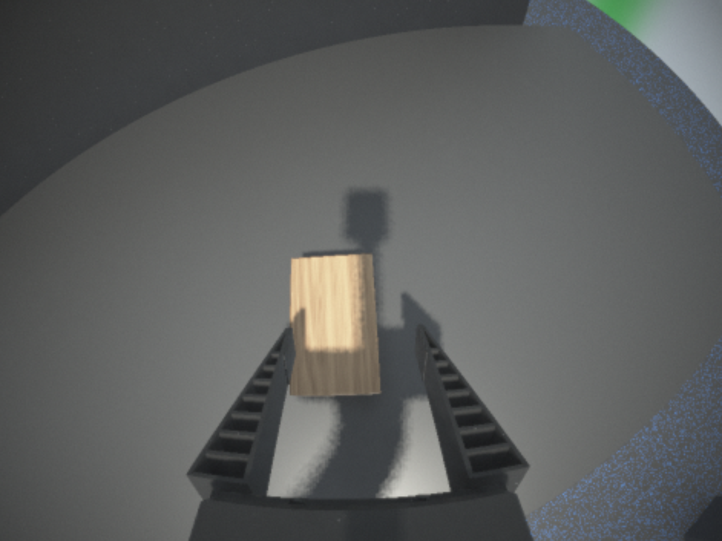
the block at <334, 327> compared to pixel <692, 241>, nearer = The block at <334, 327>.
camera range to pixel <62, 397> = 22.1 cm.
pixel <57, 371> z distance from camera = 23.2 cm.
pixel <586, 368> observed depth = 22.6 cm.
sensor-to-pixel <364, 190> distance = 29.4 cm.
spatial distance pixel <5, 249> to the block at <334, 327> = 54.2 cm.
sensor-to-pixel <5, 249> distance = 29.6 cm.
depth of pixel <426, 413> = 22.1 cm.
